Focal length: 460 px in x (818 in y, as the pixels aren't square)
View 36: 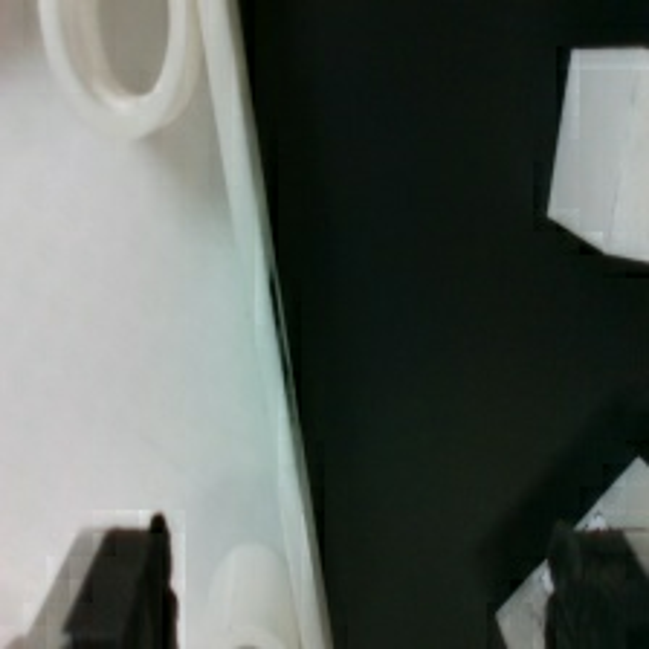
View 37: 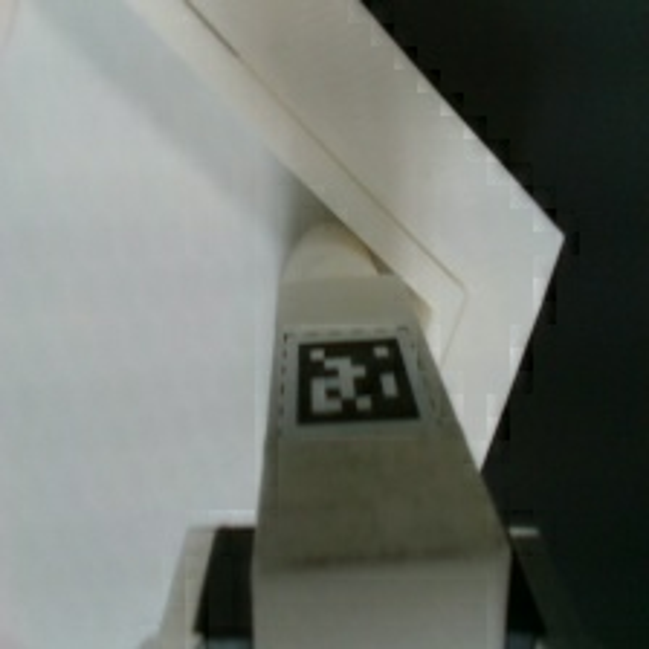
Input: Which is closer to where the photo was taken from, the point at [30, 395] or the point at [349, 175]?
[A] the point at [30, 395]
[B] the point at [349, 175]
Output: [B] the point at [349, 175]
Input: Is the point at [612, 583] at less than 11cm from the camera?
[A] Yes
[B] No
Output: [B] No
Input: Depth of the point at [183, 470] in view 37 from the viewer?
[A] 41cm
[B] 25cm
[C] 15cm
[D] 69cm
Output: [C] 15cm
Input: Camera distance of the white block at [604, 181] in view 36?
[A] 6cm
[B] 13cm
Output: [B] 13cm
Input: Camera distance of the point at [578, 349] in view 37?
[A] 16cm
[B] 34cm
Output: [A] 16cm
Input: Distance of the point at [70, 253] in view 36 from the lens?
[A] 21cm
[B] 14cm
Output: [B] 14cm
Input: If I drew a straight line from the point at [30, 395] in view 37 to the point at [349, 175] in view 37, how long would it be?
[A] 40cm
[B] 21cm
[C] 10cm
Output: [C] 10cm
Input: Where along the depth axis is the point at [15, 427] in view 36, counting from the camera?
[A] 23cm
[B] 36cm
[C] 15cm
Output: [C] 15cm
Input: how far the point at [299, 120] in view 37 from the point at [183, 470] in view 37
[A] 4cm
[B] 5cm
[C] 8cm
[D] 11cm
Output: [C] 8cm
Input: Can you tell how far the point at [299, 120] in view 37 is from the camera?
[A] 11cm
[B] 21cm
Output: [A] 11cm
